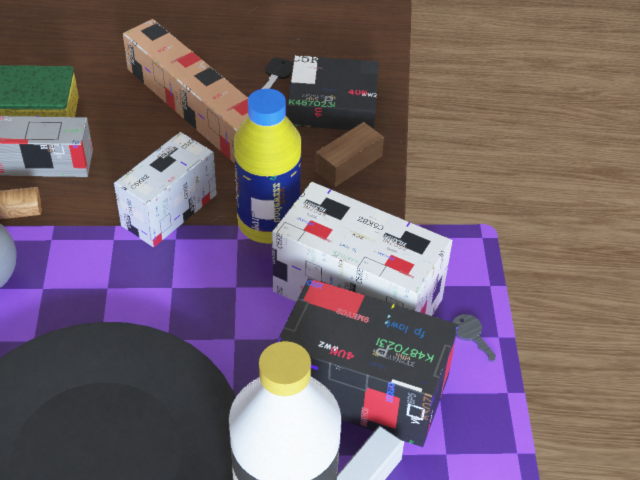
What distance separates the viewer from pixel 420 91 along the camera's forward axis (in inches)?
91.85

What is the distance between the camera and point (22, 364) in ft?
2.82

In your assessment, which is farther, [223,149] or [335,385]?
[223,149]

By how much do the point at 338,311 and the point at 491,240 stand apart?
8.12 inches

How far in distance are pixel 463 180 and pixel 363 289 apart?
1332 millimetres

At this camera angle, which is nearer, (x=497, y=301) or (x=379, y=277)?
(x=379, y=277)

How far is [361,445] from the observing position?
838 millimetres

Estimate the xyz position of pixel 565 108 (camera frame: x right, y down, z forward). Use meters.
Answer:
(0.512, -0.274, 2.308)

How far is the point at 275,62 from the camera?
112.4 centimetres

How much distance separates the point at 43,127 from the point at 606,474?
3.708ft

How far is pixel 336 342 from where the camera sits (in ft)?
2.67

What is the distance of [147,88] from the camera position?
3.602 ft

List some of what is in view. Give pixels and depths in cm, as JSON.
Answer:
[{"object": "box", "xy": [166, 189], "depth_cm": 93.1}]

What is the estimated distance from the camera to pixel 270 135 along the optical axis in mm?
885

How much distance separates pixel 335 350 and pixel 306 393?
15.3 cm

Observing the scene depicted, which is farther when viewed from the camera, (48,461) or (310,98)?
(310,98)

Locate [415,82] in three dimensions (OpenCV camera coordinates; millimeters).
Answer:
(203, -334, 2351)

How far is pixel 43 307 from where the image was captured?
3.006 feet
